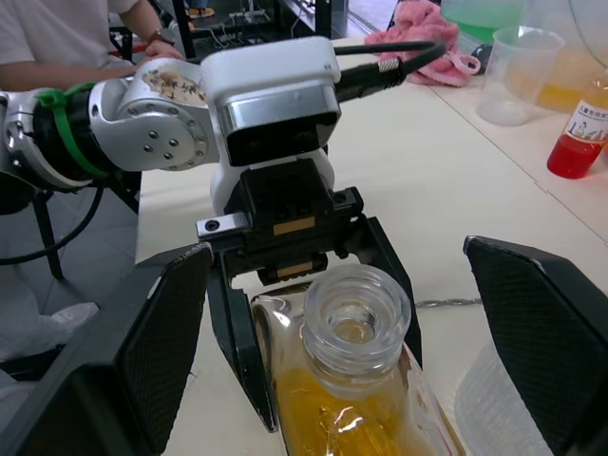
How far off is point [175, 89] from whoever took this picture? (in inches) About 8.4in.
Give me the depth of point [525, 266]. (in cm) The camera is 7.5cm from point [525, 266].
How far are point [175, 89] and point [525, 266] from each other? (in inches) Roughly 8.0in.
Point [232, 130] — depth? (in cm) 11.4cm or so.
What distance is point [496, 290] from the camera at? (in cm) Approximately 8.8cm.
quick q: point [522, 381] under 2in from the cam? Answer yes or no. no
